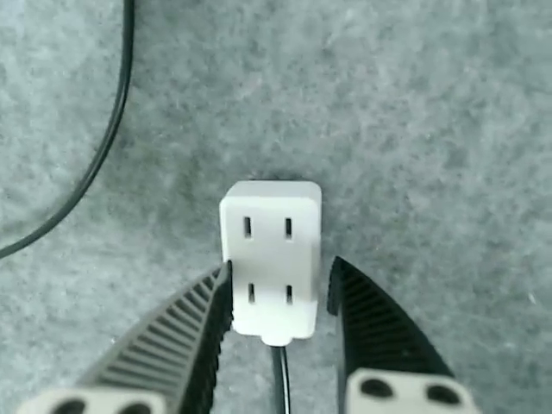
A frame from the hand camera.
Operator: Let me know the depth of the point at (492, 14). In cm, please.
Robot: ~10.8 centimetres
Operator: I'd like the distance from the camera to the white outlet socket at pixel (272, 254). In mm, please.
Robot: ~124 millimetres
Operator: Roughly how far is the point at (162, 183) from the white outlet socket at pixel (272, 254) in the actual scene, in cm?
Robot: ~5.2 centimetres
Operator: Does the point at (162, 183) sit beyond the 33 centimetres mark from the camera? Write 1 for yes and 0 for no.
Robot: 0
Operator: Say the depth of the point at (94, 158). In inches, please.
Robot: ~5.7 inches
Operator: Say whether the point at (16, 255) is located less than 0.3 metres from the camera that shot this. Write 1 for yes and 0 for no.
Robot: 1
